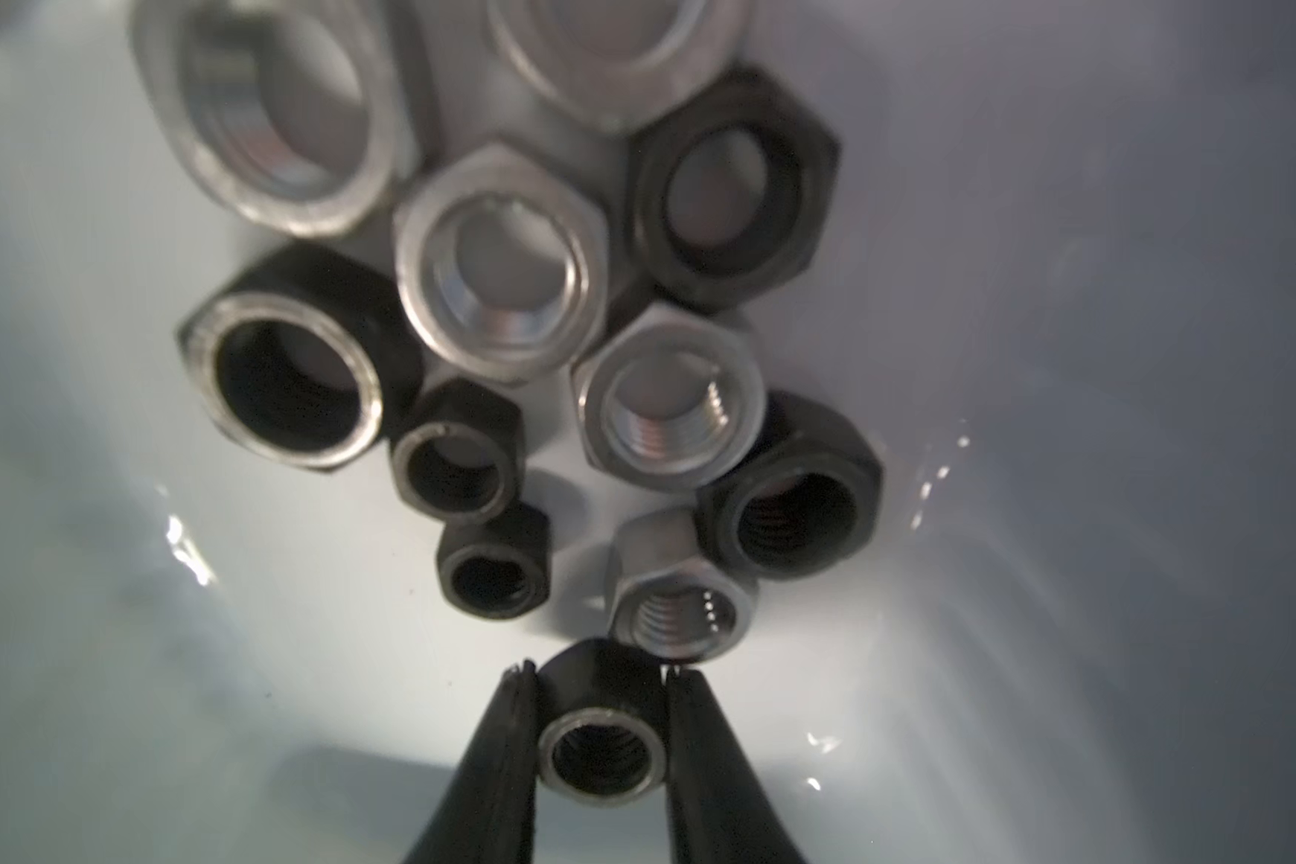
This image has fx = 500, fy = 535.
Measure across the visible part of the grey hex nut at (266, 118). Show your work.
Physical span ≈ 2.8 cm
Edge pixels: (158, 118), (436, 118)
Apparent span = 436 - 158 = 278 px
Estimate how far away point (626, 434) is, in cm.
7.2
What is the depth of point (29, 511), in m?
0.07
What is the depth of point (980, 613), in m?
0.09
